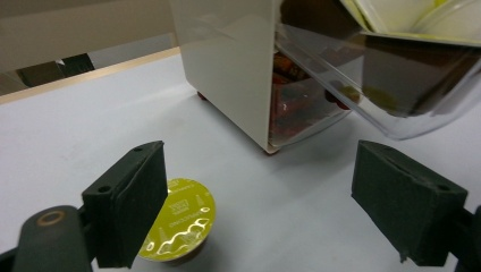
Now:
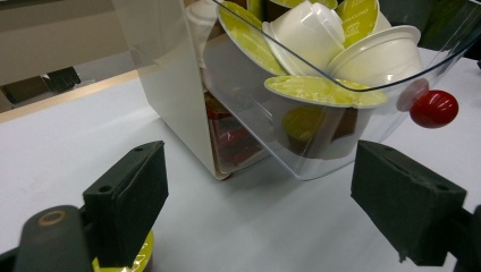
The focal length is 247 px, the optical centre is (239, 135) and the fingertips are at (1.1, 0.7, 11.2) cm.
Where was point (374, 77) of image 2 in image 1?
[475, 34]
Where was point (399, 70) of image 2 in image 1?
out of view
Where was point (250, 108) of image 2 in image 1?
[324, 71]
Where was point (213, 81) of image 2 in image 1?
[288, 39]
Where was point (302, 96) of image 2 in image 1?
[424, 38]
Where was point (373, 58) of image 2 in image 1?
[473, 15]
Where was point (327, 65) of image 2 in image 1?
[414, 24]
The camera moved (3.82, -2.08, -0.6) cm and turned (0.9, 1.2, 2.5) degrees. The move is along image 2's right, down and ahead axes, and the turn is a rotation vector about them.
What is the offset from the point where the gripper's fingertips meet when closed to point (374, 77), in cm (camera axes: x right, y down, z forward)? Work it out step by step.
Match in image 1: (475, 34)
Lens distortion: small
Corrected for the turn = (475, 34) rotated by (-0.9, -1.2, -2.5) degrees = (459, 31)
Shift in x = 459 − 374 = 85 px
Pixels from centre = 459 − 239 = 220 px
Depth = (focal length × move right − pixels from centre × move ahead) ÷ shift = (247 × 3.82 − 220 × (-0.6)) ÷ 85 = (943.54 − (-132)) ÷ 85 = 1075.54 ÷ 85 = 12.7 cm
Right of the camera ≈ 7.1 cm
Down from the camera ≈ -3.0 cm
From the fingertips = (right, down, depth) − fingertips = (7.1, -3.0, 12.7) − (1.1, 0.7, 11.2) = (6.0, -3.7, 1.5) cm
Between the fingers? no
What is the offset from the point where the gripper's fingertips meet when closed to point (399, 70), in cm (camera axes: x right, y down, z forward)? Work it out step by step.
Match in image 1: out of view, so can't triangulate
Depth by eye ≈ 12.0 cm
Right of the camera = (x − centre x) × depth ÷ focal length = (399 − 239) × 12.0 ÷ 247 = 7.8 cm
Down from the camera = (y − centre y) × depth ÷ focal length = (70 − 135) × 12.0 ÷ 247 = -3.2 cm
From the fingertips = (right, down, depth) − fingertips = (7.8, -3.2, 12.0) − (1.1, 0.7, 11.2) = (6.7, -3.9, 0.8) cm
Between the fingers? no
